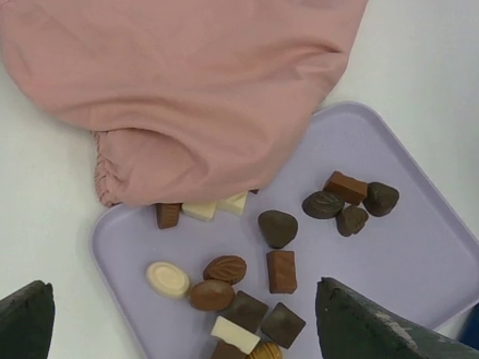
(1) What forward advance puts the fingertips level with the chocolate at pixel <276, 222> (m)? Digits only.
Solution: 0.174
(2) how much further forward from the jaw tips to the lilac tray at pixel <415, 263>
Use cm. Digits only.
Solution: 16.0
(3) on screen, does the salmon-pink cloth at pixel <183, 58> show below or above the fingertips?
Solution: above
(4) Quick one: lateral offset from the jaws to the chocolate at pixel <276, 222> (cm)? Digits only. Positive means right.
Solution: +7.5
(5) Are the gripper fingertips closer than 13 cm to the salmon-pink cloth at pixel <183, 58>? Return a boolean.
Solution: false
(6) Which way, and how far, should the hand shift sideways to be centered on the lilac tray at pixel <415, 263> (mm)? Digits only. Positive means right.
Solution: +203
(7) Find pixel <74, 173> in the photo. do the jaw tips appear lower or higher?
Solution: lower
